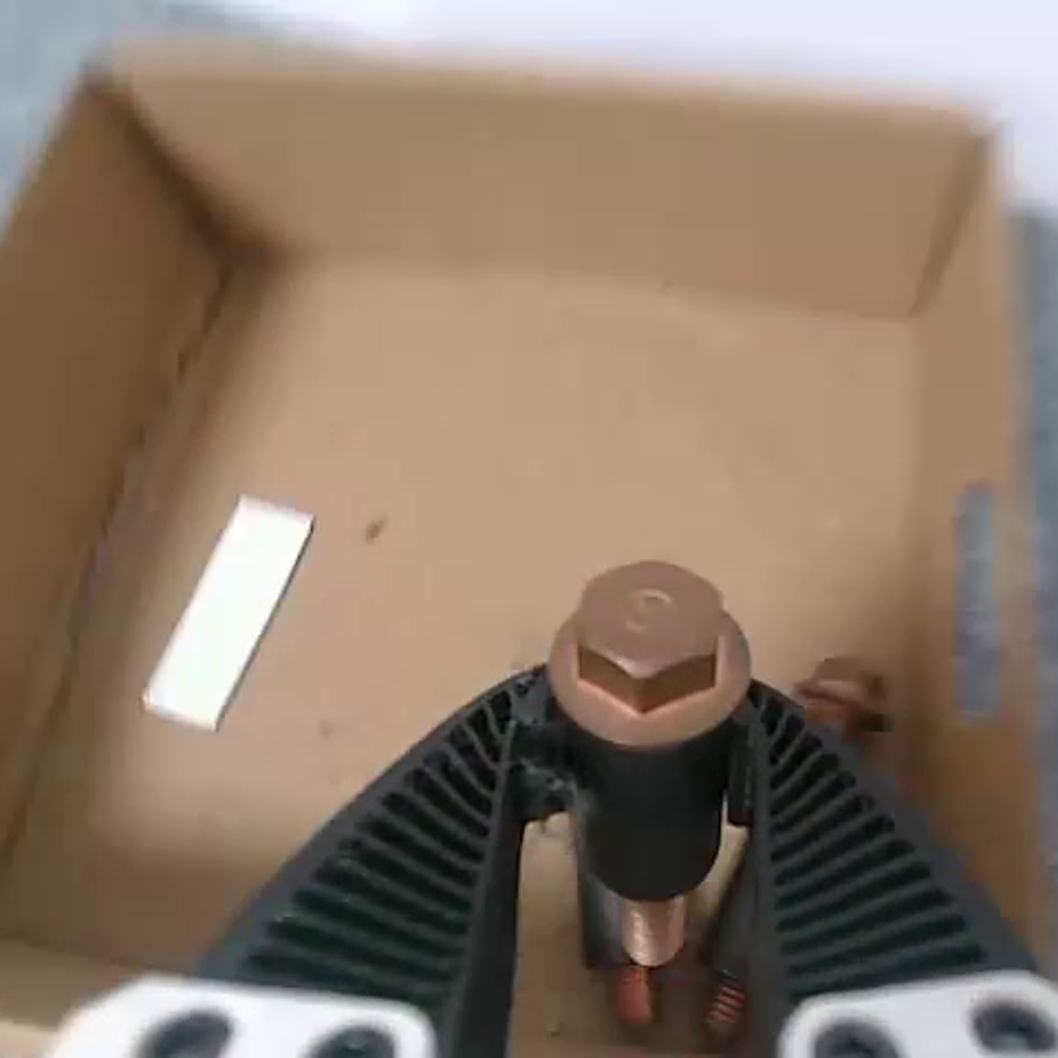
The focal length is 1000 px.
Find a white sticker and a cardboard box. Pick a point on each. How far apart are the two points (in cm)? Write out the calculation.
White sticker: pixel (228, 611), depth ≈ 22.7 cm
Cardboard box: pixel (527, 419), depth ≈ 24.8 cm
Offset across the image ≈ 7.9 cm
Depth offset = 24.8 - 22.7 = 2.1 cm
Distance = sqrt(offset across the image^2 + depth offset^2) = sqrt(7.9^2 + 2.1^2) = 8.2 cm
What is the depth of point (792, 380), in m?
0.254
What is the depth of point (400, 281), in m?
0.261
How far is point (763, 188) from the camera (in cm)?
22.6
